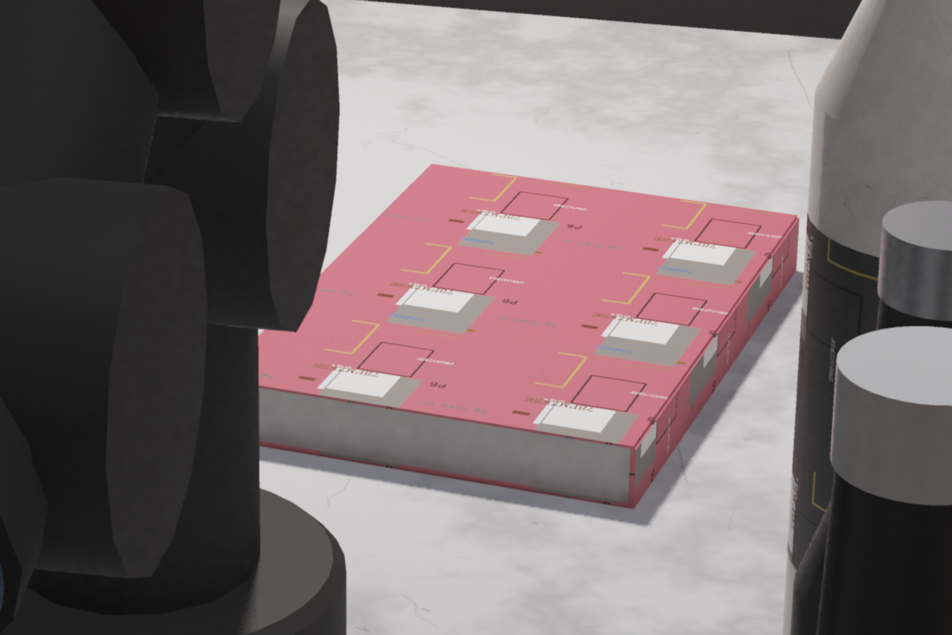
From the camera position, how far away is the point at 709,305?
1268 millimetres

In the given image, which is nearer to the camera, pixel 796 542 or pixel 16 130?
pixel 16 130

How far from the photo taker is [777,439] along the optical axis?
48.03 inches

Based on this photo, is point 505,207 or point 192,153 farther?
point 505,207

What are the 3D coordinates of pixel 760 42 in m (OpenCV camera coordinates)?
(0.131, -0.127, 1.608)

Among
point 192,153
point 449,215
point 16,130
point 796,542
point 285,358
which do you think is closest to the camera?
point 16,130

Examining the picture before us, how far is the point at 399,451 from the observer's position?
1.192 m

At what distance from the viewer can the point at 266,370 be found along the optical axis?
120.9 cm

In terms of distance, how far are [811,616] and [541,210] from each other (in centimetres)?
55.2

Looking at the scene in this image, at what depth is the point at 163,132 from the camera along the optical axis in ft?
3.082

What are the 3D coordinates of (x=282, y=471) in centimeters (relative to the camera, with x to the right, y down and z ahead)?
(-6.6, 5.3, 118.9)

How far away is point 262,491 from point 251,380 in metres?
0.082

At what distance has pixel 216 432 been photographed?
1010 millimetres

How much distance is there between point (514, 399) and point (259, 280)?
9.59 inches

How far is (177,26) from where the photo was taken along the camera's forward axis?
86.3cm

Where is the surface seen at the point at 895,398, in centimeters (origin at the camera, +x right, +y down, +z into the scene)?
(6.4, 1.2, 53.5)

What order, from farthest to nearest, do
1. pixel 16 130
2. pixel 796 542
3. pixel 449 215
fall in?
pixel 449 215, pixel 796 542, pixel 16 130

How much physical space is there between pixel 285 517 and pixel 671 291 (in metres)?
0.248

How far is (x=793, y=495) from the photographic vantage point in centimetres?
104.2

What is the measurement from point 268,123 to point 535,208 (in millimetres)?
411

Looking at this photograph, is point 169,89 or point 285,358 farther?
point 285,358

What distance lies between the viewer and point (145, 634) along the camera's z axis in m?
1.011

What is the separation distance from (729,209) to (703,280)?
7.3 cm
